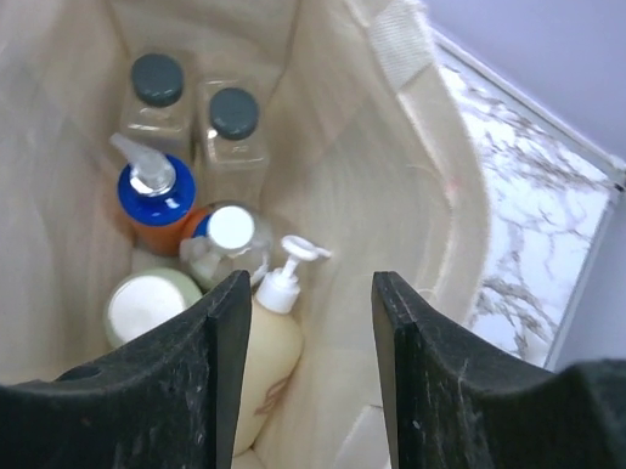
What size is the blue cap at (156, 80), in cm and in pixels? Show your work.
Real size ≈ 3.3 cm
Edge pixels: (131, 80), (182, 80)
Size in pixels = 182 - 131 = 51 px
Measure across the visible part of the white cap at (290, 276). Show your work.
Real size ≈ 6.0 cm
Edge pixels: (274, 311), (308, 241)
Size in pixels = √((308 - 274)² + (311 - 241)²) = 78 px
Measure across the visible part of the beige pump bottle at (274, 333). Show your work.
Real size ≈ 18.4 cm
Edge pixels: (240, 453), (303, 238)
Size in pixels = √((303 - 240)² + (453 - 238)²) = 224 px
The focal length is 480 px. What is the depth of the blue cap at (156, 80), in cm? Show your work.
Distance = focal length × real size / size in pixels = 480 × 3.3 / 51 = 31.1 cm
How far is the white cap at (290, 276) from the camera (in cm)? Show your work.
Distance = focal length × real size / size in pixels = 480 × 6.0 / 78 = 36.9 cm
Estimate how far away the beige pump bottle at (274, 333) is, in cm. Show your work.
Distance = focal length × real size / size in pixels = 480 × 18.4 / 224 = 39.4 cm
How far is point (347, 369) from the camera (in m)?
0.255
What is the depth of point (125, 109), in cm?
32.9
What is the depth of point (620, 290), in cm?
56.8
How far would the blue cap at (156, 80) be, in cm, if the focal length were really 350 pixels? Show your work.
Distance = focal length × real size / size in pixels = 350 × 3.3 / 51 = 22.6 cm
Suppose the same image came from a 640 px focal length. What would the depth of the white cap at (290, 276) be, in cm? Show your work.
Distance = focal length × real size / size in pixels = 640 × 6.0 / 78 = 49.2 cm
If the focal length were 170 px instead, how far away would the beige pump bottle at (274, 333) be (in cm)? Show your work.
Distance = focal length × real size / size in pixels = 170 × 18.4 / 224 = 14.0 cm
